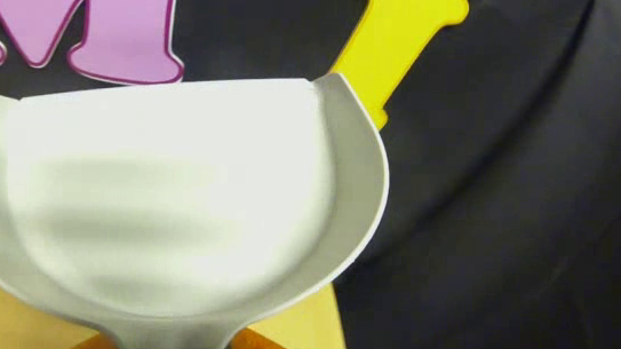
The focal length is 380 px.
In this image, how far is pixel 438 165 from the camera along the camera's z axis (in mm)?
565

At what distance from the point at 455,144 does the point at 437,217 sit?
7.67 inches

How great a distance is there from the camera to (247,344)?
0.116m

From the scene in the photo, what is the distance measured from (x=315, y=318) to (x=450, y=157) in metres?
0.358

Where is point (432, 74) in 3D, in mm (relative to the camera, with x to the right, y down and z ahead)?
(161, -132, 426)

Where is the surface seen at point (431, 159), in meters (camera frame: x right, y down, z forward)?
(0.193, -0.024, 0.552)

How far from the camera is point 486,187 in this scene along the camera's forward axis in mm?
601

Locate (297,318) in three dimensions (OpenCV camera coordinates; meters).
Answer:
(-0.004, 0.261, 0.556)

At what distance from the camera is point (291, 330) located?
1.730 ft

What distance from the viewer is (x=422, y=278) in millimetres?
682

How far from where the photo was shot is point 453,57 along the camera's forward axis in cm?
40.9

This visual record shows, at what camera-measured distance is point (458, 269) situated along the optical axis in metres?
0.638

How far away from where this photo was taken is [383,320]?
725 mm

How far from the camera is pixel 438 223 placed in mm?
666
